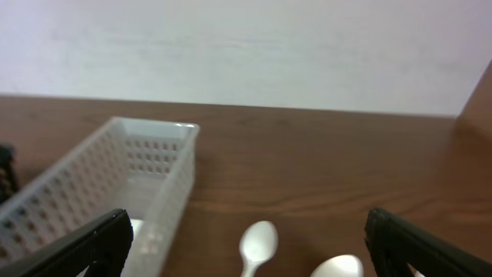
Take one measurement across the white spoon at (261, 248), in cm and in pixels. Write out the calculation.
Physical size ≈ 4.1 cm
Edge pixels: (240, 248), (276, 248)
Size in the image = 276 - 240 = 36 px
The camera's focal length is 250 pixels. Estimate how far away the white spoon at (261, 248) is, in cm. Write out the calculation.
Depth = focal length · physical size / size in the image = 250 · 4.1 / 36 = 28.5 cm
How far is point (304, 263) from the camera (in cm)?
26.6
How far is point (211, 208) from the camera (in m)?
0.328
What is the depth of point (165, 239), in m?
0.263
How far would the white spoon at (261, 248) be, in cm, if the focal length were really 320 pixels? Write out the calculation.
Depth = focal length · physical size / size in the image = 320 · 4.1 / 36 = 36.4 cm
